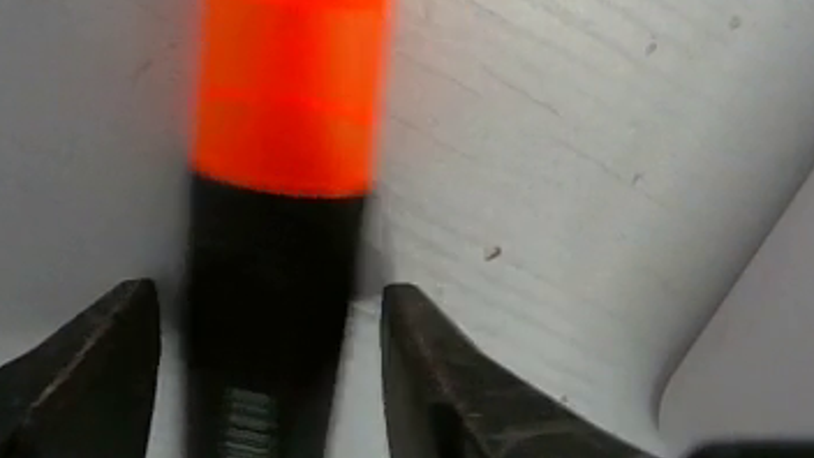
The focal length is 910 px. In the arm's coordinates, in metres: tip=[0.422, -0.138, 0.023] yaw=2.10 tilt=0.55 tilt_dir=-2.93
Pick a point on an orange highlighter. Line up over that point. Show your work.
Orange highlighter: pixel (294, 52)
Spot straight below the gripper: (266, 300)
Offset right in the picture: about 0.003 m
Offset up in the picture: about 0.043 m
Picture right, in the arm's axes = (cos(yaw), sin(yaw)) = (cos(2.10), sin(2.10)) = (-0.505, 0.863)
Picture up, in the arm's axes = (-sin(yaw), cos(yaw)) = (-0.863, -0.505)
Move = offset right * picture right + offset up * picture up = 0.003 * (-0.505, 0.863) + 0.043 * (-0.863, -0.505) = (-0.039, -0.019) m
Target = tip + move = (0.422, -0.138) + (-0.039, -0.019) = (0.383, -0.157) m
Distance to move = sqrt((-0.039)^2 + (-0.019)^2) = 0.043 m
Lined up before moving (within 0.02 m)? 0.043 >= 0.02, so no
